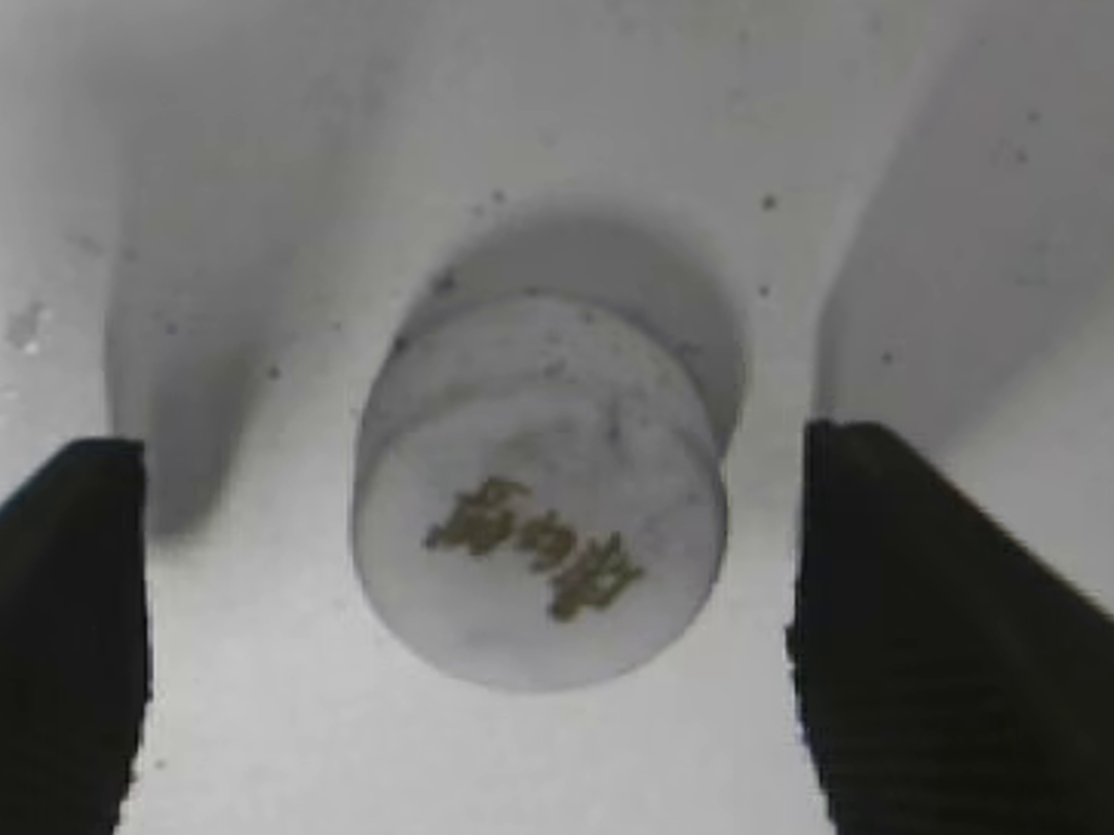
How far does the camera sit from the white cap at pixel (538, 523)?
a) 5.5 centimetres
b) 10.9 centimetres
b)
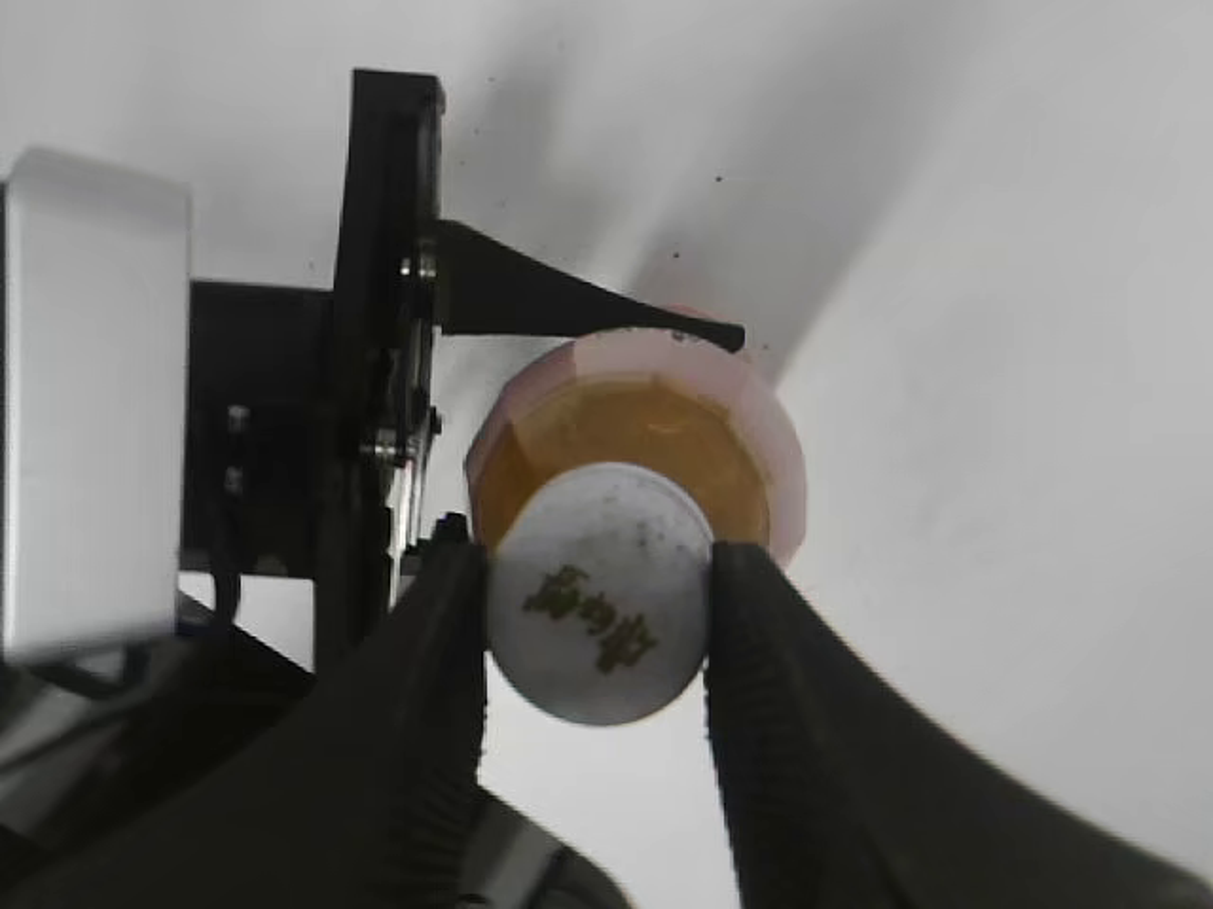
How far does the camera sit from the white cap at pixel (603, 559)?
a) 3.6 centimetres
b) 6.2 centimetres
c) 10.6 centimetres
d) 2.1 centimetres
c)
